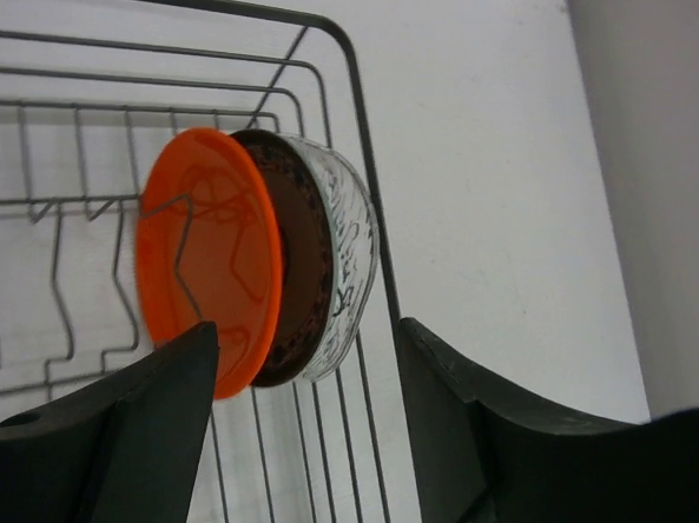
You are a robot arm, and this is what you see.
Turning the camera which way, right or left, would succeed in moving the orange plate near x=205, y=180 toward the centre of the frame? Left
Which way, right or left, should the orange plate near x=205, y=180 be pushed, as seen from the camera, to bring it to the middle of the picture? Right
